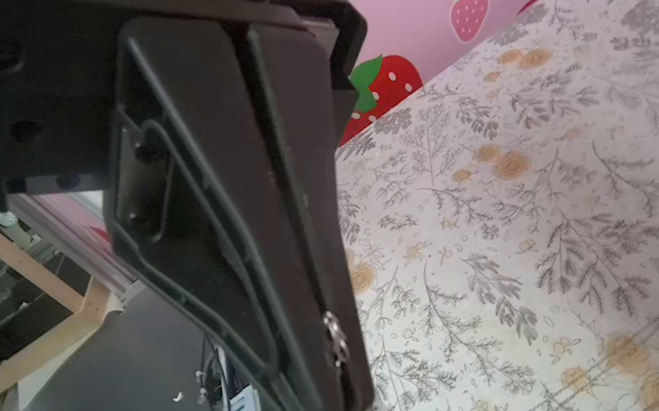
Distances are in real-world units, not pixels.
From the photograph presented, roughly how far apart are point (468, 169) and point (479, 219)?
77mm

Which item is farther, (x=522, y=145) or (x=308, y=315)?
(x=522, y=145)

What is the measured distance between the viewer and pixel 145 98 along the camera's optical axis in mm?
99

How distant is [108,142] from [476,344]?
352mm

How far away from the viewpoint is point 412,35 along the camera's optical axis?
28.71 inches

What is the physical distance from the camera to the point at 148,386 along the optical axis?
1.863ft

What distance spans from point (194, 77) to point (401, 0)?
0.671 m

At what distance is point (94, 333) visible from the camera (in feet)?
2.358

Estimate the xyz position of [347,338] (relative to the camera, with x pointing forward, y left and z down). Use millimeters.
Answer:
(88, -3, 24)

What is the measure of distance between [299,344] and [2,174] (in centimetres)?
8.3

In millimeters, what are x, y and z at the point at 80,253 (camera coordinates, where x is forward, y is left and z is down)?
(724, 395, 72)

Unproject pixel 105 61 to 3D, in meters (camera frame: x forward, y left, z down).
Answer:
(0.099, 0.048, -0.029)

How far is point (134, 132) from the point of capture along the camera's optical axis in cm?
10.3

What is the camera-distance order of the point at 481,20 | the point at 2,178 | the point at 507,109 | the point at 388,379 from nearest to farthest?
the point at 2,178
the point at 388,379
the point at 507,109
the point at 481,20

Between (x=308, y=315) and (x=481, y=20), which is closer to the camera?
(x=308, y=315)

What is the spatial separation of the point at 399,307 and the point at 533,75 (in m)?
0.332

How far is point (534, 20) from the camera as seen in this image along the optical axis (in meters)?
0.661

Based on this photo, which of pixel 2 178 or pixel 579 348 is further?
pixel 579 348

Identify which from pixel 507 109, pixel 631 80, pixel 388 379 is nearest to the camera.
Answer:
pixel 388 379

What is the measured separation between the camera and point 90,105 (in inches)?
4.21

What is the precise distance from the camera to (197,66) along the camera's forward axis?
0.318 feet

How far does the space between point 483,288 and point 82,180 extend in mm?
375

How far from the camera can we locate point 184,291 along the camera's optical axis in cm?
10.8
